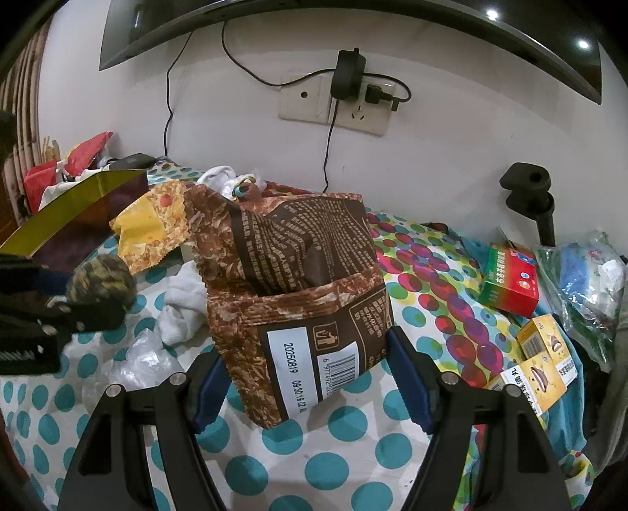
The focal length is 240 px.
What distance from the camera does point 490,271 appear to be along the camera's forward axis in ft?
0.732

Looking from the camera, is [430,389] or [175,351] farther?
[175,351]

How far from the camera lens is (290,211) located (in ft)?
0.328

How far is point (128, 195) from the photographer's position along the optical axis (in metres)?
0.254

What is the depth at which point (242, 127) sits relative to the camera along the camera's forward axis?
1.203 feet

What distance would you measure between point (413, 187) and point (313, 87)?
0.705 ft

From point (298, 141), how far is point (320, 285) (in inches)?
13.21

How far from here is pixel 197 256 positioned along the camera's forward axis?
0.086 meters

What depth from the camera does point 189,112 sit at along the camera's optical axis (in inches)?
14.79

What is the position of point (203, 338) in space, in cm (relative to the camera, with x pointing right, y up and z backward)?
(-8.1, -5.3, -16.0)

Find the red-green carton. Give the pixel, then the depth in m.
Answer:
(510, 280), 0.204 m

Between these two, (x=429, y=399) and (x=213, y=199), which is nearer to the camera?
(x=429, y=399)

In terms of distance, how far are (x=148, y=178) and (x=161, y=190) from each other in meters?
0.269

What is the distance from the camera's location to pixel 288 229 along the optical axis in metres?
0.094

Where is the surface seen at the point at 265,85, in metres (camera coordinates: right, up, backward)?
(-0.079, 0.297, -0.308)

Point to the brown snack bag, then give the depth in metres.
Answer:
(298, 283), 0.088 metres

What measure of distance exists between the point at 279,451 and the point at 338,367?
0.233 ft

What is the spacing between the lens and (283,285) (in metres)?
0.087

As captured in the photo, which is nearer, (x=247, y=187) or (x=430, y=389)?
(x=430, y=389)
